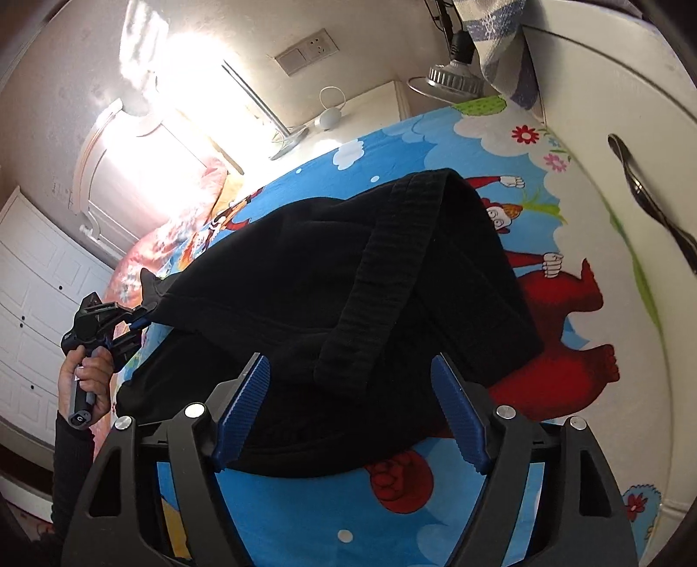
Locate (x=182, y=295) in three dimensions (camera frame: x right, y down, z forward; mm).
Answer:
(-175, 6, 241)

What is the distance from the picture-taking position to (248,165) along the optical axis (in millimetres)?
801

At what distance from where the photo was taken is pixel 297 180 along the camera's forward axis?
424mm

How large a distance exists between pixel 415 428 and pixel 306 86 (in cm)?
83.7

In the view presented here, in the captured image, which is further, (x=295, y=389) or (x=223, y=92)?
(x=223, y=92)

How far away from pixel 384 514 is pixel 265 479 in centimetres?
11.7

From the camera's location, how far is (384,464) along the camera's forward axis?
158 mm

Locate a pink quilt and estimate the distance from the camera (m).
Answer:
[174,244], 0.704 m

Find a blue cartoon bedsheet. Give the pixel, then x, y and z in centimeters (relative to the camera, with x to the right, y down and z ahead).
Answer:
[392, 515], at (2.8, 15.3, 13.4)

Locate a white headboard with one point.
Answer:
(609, 128)

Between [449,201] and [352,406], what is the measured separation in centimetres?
17.2

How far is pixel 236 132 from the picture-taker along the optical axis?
718mm

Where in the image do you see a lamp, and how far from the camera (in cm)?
[453,74], 33.7 cm

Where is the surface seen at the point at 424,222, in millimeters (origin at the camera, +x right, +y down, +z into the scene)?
(51, -47, 180)

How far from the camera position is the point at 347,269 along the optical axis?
0.699 ft

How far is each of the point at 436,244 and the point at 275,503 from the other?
0.252 metres

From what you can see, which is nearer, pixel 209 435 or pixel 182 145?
pixel 209 435

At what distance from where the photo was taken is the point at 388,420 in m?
0.160

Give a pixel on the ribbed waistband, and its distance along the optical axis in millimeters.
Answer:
[384, 271], 180 millimeters

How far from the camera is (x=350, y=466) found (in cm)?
16.5

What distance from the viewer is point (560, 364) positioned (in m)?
0.129
